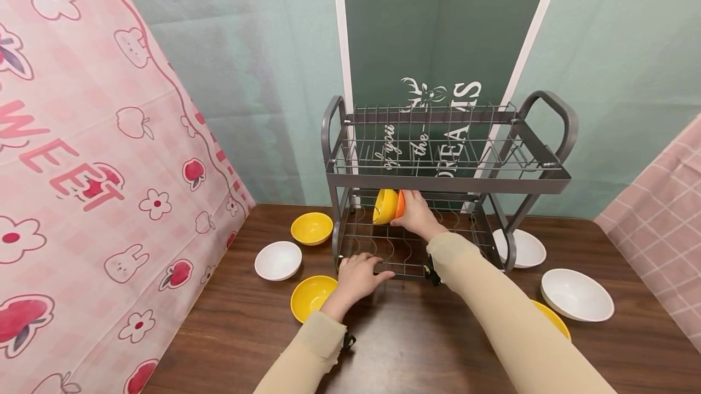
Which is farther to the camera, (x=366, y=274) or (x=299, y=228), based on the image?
(x=299, y=228)

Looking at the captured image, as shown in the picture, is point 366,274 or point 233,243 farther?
point 233,243

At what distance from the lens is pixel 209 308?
1.911 ft

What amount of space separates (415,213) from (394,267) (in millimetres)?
194

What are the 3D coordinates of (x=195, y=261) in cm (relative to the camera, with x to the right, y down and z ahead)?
(-34.3, 16.4, 57.9)

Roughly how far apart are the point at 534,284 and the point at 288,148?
67.3 cm

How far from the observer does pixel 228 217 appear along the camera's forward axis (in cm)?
68.6

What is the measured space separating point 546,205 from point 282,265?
70.1 cm

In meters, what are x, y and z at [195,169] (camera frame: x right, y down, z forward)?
(-0.336, -0.068, 0.564)

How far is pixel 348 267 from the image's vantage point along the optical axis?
1.669 ft

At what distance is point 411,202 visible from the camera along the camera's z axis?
1.762 feet

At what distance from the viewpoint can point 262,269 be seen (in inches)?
23.06

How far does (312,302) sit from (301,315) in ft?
0.111

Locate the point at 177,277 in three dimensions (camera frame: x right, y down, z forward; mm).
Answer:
(-361, 192, 544)

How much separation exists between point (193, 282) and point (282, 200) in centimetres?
34.4

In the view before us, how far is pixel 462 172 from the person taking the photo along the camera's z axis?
2.131 feet

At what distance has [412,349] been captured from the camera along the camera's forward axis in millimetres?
484

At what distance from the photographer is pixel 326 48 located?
46.4 cm

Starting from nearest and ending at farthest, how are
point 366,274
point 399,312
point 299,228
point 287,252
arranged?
1. point 366,274
2. point 399,312
3. point 287,252
4. point 299,228

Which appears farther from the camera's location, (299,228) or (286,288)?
(299,228)

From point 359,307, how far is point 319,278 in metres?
0.119

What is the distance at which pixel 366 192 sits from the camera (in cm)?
76.3

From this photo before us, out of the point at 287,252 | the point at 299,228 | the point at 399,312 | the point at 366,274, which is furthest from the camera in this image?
the point at 299,228
